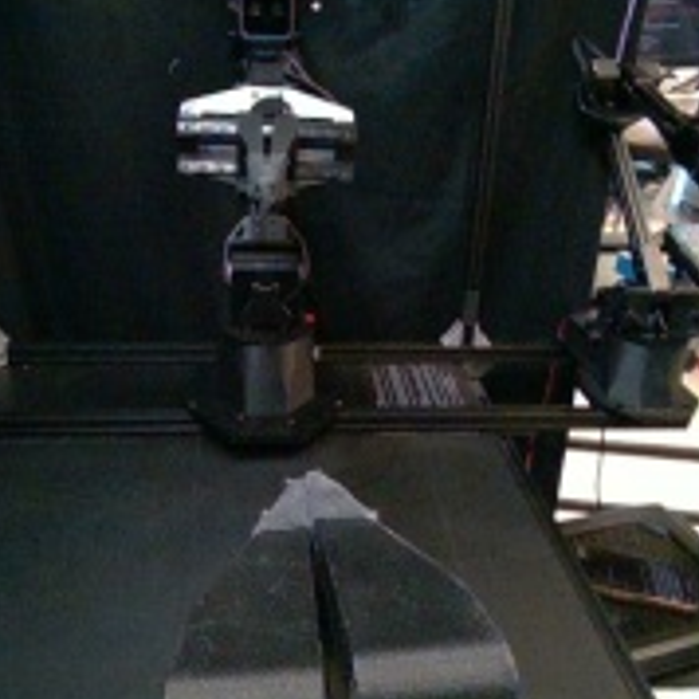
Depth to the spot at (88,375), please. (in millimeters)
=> 884 mm
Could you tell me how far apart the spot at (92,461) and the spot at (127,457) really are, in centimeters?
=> 4.2 cm
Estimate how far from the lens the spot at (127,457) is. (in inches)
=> 29.0 in
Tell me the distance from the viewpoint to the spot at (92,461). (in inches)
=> 28.5 in
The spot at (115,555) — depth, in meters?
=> 0.604 m
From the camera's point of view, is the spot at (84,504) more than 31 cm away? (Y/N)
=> Y
